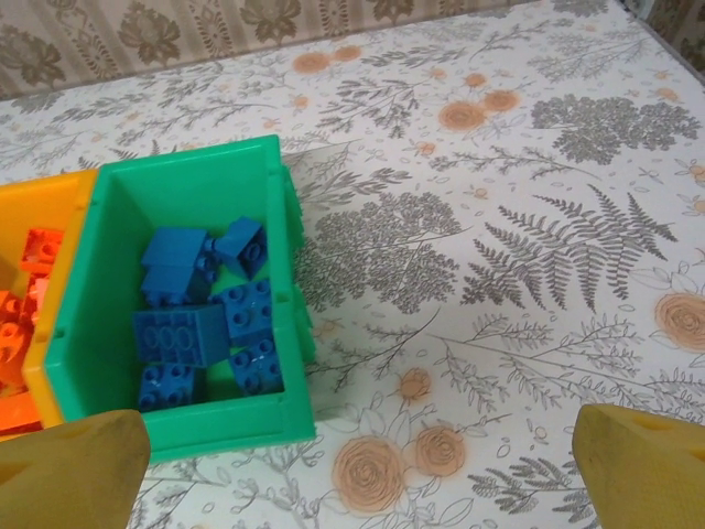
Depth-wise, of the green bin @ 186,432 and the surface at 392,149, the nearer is the green bin @ 186,432.
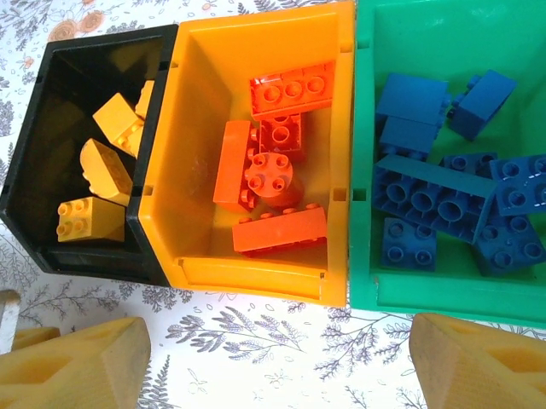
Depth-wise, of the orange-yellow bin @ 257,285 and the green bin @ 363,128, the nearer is the green bin.
